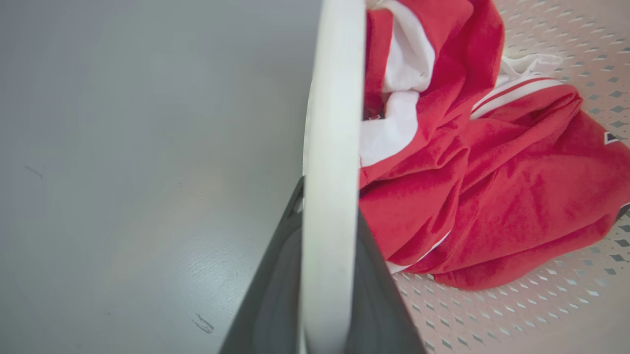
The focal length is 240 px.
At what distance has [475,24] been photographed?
4.67 inches

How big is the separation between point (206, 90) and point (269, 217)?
4.59 inches

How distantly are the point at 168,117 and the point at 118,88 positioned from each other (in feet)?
0.132

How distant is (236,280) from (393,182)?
16.4 centimetres

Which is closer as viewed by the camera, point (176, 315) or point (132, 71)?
point (132, 71)

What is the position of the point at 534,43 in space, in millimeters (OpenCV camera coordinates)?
(158, -90, 164)

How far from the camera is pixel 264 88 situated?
0.649 ft

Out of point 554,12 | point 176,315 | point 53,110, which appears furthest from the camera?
point 176,315

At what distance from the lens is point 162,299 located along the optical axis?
0.203 m

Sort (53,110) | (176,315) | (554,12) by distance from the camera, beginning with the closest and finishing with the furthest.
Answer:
(554,12) → (53,110) → (176,315)

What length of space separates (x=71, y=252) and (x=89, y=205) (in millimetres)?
42

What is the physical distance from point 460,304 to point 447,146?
0.435 ft

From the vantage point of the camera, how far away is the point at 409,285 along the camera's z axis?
19.6cm

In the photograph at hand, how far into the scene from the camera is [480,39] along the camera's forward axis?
120 mm

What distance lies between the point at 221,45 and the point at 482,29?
0.173 meters

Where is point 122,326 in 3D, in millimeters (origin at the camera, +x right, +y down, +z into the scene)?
(-165, 135, 198)

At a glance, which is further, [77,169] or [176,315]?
[176,315]

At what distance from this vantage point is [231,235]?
0.209 metres

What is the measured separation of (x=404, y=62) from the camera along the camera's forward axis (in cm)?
10.7

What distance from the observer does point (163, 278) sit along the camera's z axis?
0.201 metres

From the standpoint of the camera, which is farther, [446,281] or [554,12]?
[446,281]

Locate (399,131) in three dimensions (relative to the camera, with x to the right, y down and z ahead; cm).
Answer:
(3.9, -1.7, 10.8)

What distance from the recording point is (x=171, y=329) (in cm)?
20.9
